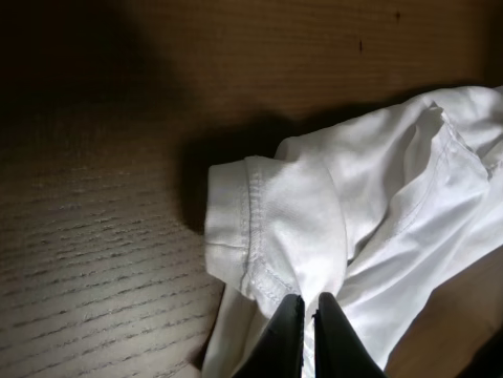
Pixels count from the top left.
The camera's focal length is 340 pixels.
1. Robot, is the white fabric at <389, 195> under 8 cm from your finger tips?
no
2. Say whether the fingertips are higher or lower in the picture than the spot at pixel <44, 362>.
higher
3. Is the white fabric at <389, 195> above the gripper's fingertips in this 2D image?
yes
